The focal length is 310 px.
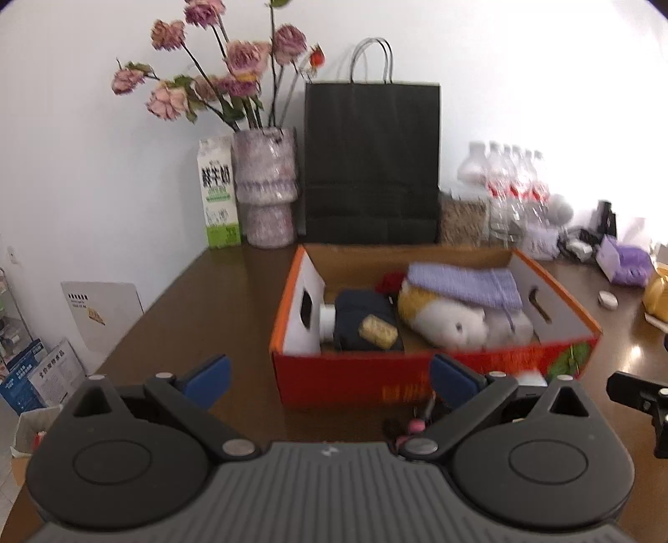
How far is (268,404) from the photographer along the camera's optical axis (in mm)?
277

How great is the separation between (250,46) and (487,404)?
516mm

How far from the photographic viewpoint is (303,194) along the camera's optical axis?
62.2 centimetres

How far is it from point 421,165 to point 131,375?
0.564 m

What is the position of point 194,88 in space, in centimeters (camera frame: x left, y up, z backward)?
(27.1, 37.9, -49.2)

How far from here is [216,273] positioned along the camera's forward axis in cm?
53.2

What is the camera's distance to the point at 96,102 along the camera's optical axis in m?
0.581

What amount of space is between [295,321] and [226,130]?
54.0 cm

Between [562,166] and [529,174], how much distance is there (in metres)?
0.136

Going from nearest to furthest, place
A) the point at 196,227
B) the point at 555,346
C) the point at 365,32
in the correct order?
1. the point at 555,346
2. the point at 365,32
3. the point at 196,227

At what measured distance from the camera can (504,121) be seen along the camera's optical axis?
567 millimetres

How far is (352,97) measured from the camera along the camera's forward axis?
50.0 cm

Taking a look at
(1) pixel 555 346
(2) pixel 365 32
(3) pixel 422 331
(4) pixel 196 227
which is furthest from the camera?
(4) pixel 196 227

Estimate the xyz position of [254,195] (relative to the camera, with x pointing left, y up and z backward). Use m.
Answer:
(0.145, 0.160, -0.570)

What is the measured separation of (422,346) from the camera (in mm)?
340

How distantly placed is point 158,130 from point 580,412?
33.82 inches

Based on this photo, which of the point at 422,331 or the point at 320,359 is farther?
the point at 422,331

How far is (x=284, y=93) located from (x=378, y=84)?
206mm

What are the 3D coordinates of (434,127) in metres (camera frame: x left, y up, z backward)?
(-0.188, 0.274, -0.493)

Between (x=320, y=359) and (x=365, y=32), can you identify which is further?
(x=365, y=32)

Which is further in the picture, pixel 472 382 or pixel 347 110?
pixel 347 110

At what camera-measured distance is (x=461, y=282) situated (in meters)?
0.360

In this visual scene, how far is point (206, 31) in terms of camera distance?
0.510 m
